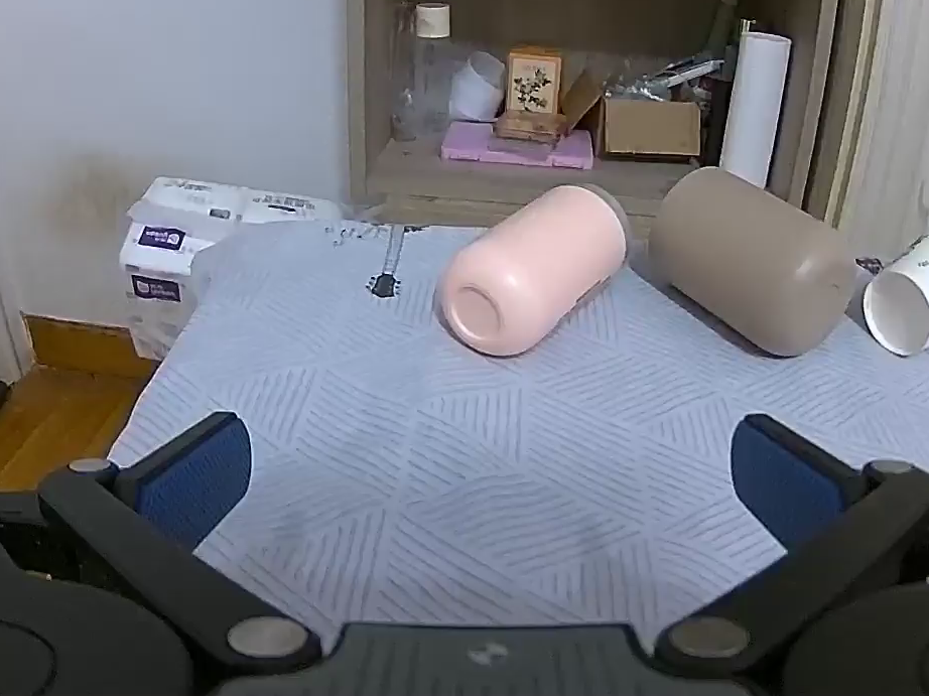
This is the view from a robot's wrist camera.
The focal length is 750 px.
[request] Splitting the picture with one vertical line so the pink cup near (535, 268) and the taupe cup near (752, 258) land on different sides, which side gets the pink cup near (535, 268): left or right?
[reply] left
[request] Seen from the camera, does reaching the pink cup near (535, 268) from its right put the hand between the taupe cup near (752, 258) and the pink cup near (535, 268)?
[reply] yes
